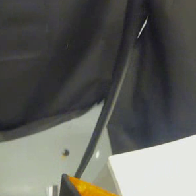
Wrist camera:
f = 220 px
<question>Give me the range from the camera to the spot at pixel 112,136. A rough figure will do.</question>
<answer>50 in</answer>
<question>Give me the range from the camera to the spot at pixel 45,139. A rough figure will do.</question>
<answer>47 in</answer>
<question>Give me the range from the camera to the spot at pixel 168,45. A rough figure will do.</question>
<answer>33 in</answer>
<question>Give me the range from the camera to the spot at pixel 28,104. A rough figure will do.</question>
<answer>42 in</answer>
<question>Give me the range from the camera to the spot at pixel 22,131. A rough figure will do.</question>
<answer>47 in</answer>
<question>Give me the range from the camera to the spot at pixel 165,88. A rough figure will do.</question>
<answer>37 in</answer>
